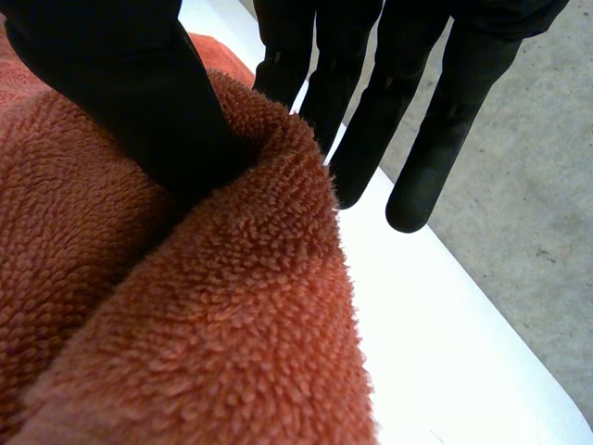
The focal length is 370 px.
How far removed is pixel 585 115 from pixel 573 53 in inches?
3.47

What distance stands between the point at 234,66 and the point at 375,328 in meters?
0.297

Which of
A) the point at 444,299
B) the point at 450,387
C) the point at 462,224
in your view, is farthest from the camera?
the point at 462,224

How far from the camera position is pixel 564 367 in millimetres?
552

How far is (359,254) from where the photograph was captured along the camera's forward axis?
1.229ft

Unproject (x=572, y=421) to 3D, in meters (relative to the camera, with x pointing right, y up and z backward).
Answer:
(0.376, -0.272, -0.489)

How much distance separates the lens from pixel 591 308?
0.529 m

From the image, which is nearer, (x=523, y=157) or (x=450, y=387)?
(x=450, y=387)

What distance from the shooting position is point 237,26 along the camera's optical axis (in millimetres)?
625

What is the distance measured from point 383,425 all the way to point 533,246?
1.486 ft

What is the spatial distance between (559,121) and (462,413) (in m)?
0.442

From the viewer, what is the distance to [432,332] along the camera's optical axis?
37.5 centimetres

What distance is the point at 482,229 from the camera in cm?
58.5

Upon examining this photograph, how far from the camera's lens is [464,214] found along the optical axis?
59.4 centimetres

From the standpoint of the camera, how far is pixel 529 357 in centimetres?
54.1

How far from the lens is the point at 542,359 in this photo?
563mm

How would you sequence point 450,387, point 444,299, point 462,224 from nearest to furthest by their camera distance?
point 450,387
point 444,299
point 462,224

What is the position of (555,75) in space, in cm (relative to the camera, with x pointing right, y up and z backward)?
(37.5, 20.6, -51.7)

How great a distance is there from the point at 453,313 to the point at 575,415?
10.49 inches

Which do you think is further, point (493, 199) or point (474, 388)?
point (493, 199)

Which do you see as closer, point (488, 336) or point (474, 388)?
point (474, 388)

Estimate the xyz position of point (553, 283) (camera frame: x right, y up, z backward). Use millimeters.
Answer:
(394, -97, -548)

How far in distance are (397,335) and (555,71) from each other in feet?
1.523
